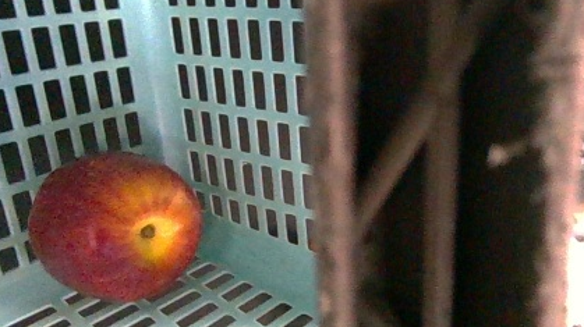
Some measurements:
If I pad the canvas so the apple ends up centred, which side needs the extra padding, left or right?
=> left
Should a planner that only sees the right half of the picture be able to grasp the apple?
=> no
